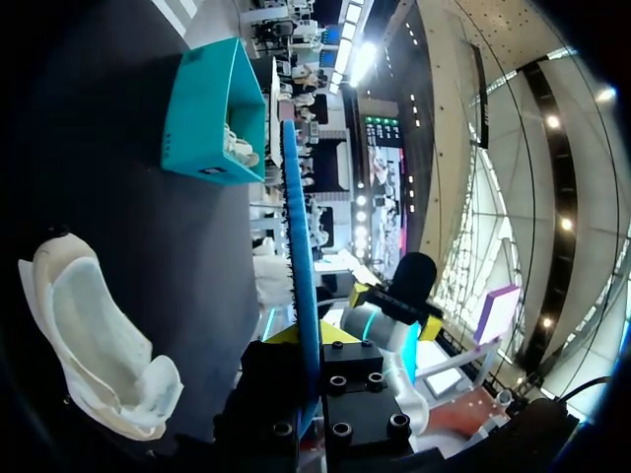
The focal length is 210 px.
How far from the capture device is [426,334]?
18.7 centimetres

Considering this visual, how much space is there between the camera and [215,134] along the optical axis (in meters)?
0.29

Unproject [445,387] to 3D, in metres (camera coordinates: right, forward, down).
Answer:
(1.810, 1.897, 2.008)

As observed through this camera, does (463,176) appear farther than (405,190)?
No

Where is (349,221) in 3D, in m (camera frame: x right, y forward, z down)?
(1.179, 6.708, -0.662)

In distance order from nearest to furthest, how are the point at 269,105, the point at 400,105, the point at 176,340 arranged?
the point at 176,340, the point at 269,105, the point at 400,105

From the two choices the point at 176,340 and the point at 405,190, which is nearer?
the point at 176,340

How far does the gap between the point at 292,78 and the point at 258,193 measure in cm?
388.9

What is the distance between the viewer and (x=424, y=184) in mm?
5256

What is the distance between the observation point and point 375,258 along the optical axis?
655.3 cm

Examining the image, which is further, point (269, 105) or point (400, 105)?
point (400, 105)

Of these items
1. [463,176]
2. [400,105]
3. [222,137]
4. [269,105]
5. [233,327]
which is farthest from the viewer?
[400,105]

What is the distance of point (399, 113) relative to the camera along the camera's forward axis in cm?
552.8

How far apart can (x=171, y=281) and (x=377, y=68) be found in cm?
777.6

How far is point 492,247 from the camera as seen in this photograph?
3.53m

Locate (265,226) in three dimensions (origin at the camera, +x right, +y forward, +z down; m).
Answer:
(-0.478, 2.060, -0.155)

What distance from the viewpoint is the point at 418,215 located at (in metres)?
5.70

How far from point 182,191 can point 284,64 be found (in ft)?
16.14

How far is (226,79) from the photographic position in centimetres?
27.2

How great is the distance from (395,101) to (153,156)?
7.59 m

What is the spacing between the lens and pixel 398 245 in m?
6.38

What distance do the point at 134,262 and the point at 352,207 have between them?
6669mm

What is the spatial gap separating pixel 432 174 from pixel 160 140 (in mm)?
5953
